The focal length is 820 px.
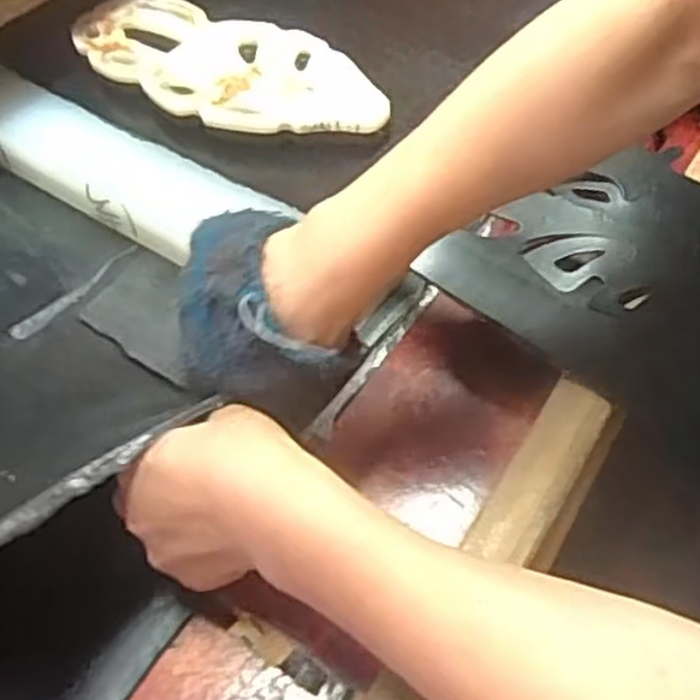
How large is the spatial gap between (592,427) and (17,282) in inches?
13.94

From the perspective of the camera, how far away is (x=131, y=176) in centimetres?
53.3

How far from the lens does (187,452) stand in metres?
0.372

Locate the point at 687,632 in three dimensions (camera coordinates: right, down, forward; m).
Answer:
(0.116, 0.094, 0.283)

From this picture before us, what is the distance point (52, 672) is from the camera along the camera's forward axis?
1.337ft

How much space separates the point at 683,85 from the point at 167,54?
14.41 inches

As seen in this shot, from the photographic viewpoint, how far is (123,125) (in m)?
0.551

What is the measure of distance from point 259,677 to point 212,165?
292 mm

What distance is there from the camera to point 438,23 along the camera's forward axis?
60.0 cm

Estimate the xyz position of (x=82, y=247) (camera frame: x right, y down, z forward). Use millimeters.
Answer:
(-166, -70, 548)

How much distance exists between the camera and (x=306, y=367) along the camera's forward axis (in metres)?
0.385

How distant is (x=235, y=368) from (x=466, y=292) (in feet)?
0.465

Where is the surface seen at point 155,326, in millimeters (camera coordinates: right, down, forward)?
(-110, -18, 505)

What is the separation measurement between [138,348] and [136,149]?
0.446 feet

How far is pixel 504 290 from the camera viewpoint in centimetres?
46.0

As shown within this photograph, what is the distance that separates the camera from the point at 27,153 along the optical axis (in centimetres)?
56.7

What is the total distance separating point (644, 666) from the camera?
0.878ft
